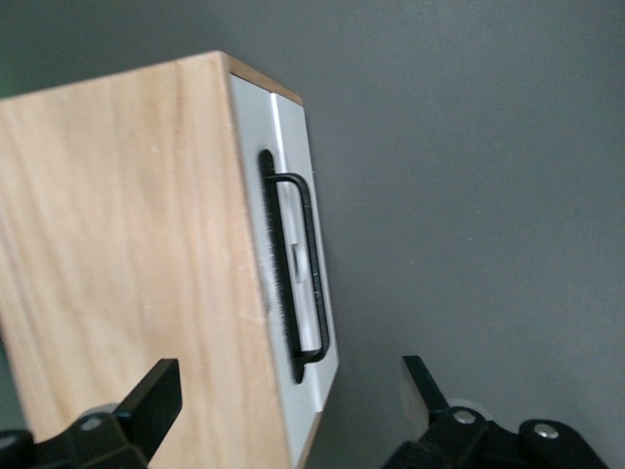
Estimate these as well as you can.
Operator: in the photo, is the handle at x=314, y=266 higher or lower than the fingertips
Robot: Higher.
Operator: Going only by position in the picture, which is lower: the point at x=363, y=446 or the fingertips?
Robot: The point at x=363, y=446.
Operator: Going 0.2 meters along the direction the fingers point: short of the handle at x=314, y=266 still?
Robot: No.
